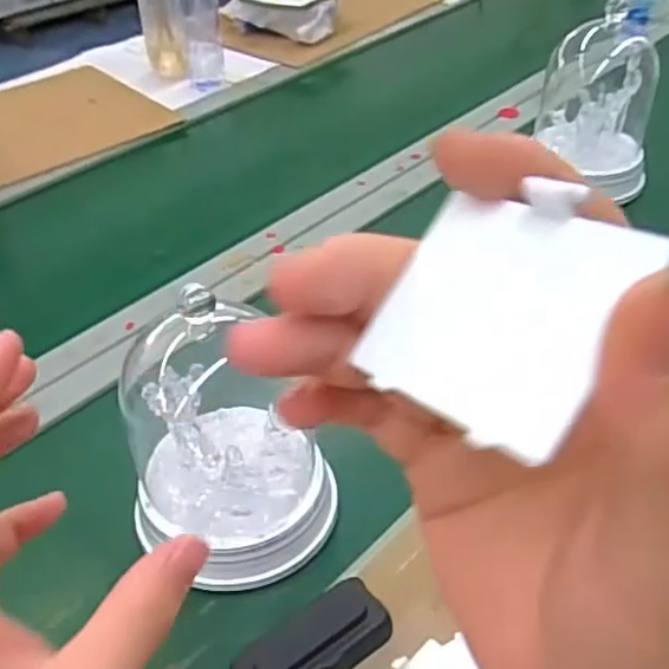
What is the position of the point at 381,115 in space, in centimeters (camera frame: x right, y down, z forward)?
(8.8, -40.3, 146.1)

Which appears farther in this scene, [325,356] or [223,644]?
[223,644]

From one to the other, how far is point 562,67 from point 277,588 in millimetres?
722

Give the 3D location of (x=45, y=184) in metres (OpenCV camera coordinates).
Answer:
(-0.394, -0.199, 1.060)

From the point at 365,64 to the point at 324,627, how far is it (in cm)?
116.7

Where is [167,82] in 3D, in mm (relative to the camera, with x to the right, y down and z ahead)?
(-266, -395, 1255)

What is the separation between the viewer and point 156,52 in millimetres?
1265

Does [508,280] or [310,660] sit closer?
[508,280]

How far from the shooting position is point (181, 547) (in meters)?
0.23

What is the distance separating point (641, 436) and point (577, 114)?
2.859 ft

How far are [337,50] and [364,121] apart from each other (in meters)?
0.13

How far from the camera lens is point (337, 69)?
141.0 cm

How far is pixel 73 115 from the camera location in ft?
3.99

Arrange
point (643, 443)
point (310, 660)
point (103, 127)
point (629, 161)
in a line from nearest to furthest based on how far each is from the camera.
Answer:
point (643, 443) → point (310, 660) → point (629, 161) → point (103, 127)

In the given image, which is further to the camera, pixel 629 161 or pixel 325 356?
pixel 629 161

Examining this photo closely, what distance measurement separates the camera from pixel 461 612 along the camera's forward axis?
20.1cm

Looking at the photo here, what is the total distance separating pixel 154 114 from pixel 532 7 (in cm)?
142.8

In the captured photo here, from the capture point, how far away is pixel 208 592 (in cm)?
52.2

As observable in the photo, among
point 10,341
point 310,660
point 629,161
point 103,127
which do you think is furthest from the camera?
point 103,127

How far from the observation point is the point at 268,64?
128.0 cm

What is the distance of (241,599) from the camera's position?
1.699ft

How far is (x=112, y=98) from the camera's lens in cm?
122.6

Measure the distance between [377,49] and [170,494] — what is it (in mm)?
1089
